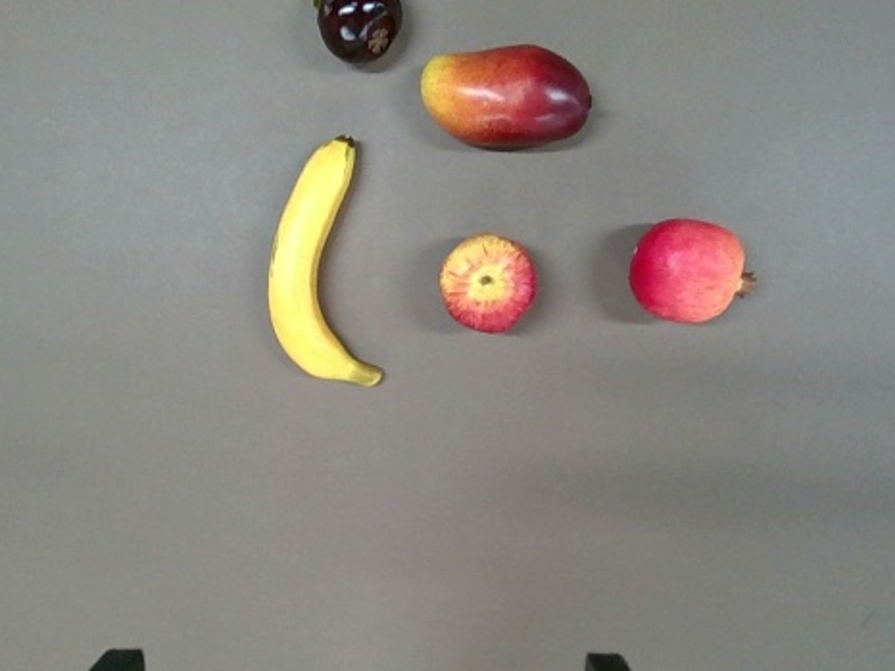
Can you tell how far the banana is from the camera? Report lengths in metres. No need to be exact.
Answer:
0.58
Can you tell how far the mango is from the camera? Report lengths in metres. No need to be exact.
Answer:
0.51
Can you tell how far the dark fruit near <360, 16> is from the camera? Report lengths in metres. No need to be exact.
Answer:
0.51
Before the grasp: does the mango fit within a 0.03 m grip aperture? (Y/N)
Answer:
N
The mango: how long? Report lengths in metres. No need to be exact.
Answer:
0.11
